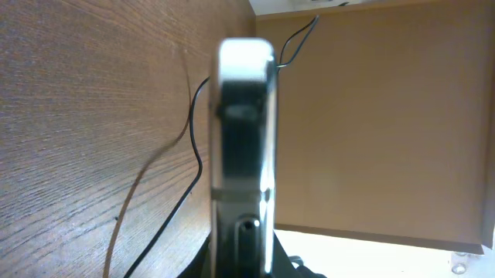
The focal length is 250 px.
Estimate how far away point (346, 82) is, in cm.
88.9
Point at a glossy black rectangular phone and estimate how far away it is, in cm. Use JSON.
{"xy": [243, 140], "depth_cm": 5.6}
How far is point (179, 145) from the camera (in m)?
0.325
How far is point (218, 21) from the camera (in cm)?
48.6
